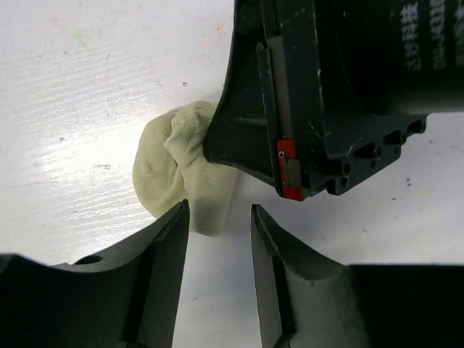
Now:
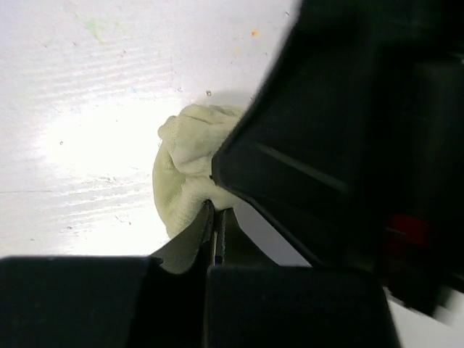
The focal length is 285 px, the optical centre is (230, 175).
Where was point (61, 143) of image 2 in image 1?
[61, 138]
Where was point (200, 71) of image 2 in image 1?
[175, 65]
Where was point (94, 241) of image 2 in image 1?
[98, 221]
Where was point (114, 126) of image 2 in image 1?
[106, 120]
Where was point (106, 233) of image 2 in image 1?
[107, 213]
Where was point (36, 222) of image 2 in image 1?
[46, 210]
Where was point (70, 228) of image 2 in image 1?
[76, 212]
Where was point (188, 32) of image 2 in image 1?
[161, 33]
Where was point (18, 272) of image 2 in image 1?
on the gripper
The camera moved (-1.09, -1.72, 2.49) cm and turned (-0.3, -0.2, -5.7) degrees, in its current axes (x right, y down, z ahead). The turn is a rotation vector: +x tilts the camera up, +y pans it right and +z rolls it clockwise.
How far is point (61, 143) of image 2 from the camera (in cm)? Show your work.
Match in image 1: (61, 138)
Lens distortion: small
Without the rotation = (61, 138) rotated by (0.3, 0.2, 5.7) degrees = (67, 120)
Shift in y = 120 - 143 = -23 px
Pixels from centre = 120 - 175 = -55 px
Depth = (focal length * move down - pixels from centre * move ahead) / shift = (285 * (-1.72) - (-55) * 2.49) / (-23) = (-490.2 - (-136.95)) / (-23) = -353.25 / (-23) = 15.4 cm
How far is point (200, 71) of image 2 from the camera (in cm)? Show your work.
Match in image 1: (175, 65)
Lens distortion: small
Without the rotation = (175, 65) rotated by (0.3, 0.2, 5.7) degrees = (187, 58)
Shift in x = 187 - 200 = -13 px
Pixels from centre = 187 - 230 = -43 px
Depth = (focal length * move right - pixels from centre * move ahead) / shift = (285 * (-1.09) - (-43) * 2.49) / (-13) = (-310.65 - (-107.07)) / (-13) = -203.58 / (-13) = 15.7 cm
